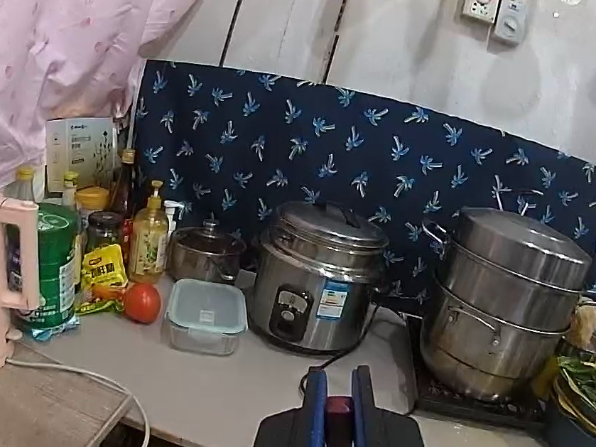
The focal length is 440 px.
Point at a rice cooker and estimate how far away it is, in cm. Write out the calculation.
Location: (320, 279)
Edges: (258, 265), (377, 290)
Apparent size = √((377 − 258)² + (290 − 265)²) = 122 px
True size ≈ 23.3 cm
Depth = focal length × true size / apparent size = 440 × 23.3 / 122 = 84.0 cm
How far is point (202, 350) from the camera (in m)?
0.747
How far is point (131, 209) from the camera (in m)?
0.924
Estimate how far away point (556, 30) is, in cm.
97.5
